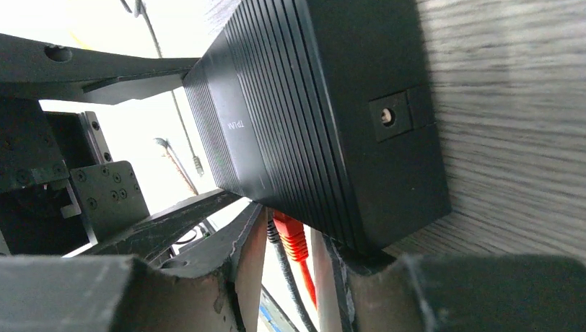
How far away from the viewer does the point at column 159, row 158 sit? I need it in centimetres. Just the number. 69.4
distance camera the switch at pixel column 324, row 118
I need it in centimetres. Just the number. 6.9
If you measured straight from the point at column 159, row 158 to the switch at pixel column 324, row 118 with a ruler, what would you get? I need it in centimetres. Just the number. 69.6
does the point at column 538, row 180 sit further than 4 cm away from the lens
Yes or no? Yes
